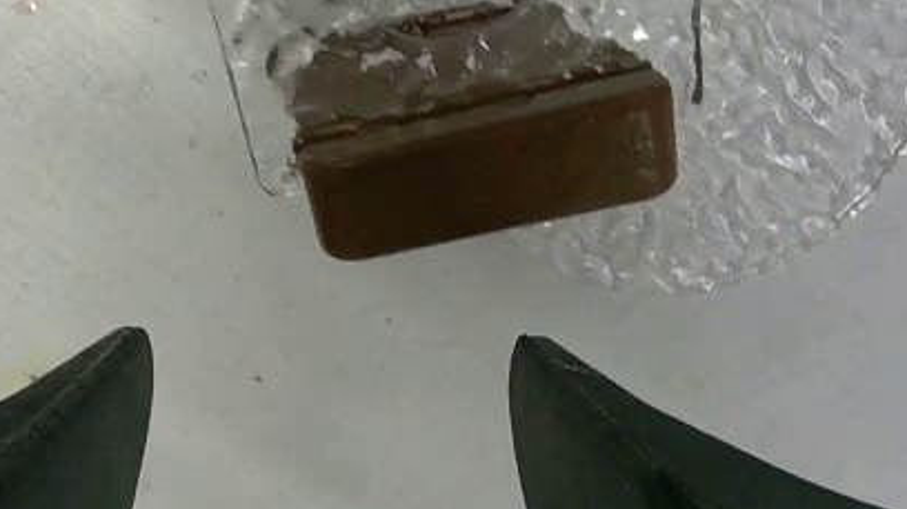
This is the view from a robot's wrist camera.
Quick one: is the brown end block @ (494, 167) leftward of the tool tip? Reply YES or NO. NO
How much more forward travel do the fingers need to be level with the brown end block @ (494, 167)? 13 millimetres
